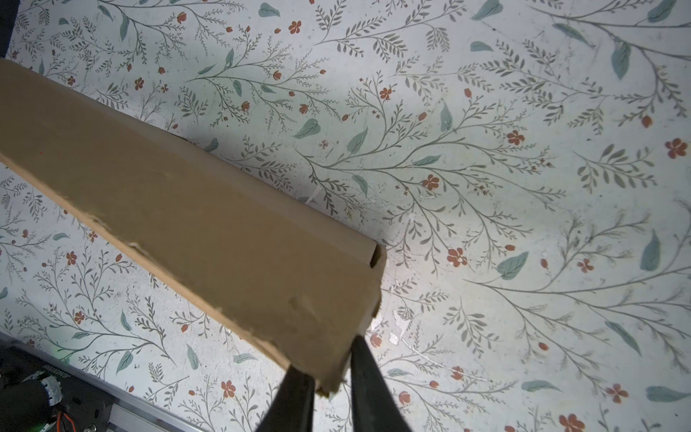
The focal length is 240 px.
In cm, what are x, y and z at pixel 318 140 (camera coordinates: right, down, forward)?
(-1.7, -7.6, 28.5)

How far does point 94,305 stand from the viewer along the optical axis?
329mm

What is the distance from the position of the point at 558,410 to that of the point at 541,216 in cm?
16.4

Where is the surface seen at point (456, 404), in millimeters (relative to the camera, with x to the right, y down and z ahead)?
(121, 177, 235)

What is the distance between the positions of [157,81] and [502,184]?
1.477 feet

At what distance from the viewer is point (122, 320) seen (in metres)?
0.319

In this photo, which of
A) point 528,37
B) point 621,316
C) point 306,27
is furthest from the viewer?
point 306,27

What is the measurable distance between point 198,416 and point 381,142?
368 mm

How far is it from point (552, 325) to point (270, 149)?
0.335 metres

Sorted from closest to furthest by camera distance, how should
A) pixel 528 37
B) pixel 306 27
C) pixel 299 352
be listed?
pixel 299 352 < pixel 528 37 < pixel 306 27

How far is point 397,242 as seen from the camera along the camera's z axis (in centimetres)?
25.9

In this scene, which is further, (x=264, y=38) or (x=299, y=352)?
(x=264, y=38)

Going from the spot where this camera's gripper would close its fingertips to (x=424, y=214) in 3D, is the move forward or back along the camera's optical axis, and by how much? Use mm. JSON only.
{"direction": "forward", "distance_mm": 161}

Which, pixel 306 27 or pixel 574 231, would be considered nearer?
pixel 574 231

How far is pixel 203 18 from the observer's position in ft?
1.089

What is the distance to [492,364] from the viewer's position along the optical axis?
0.232 meters

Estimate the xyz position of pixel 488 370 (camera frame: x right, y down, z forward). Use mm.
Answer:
(150, 145, 232)

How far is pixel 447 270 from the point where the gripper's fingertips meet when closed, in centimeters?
19.3

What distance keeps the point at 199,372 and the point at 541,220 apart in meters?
0.405

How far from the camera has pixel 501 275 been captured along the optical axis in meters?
0.237

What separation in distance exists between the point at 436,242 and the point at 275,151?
0.206 m

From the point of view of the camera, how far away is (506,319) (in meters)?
0.233

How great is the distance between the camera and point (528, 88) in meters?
0.246

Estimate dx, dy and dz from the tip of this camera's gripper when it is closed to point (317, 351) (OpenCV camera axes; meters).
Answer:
(-0.004, -0.005, -0.011)

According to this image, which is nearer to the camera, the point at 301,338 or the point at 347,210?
the point at 301,338

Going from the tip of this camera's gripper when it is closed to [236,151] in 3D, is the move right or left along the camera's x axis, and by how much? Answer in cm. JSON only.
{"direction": "left", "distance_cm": 11.9}

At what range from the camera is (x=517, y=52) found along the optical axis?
0.250m
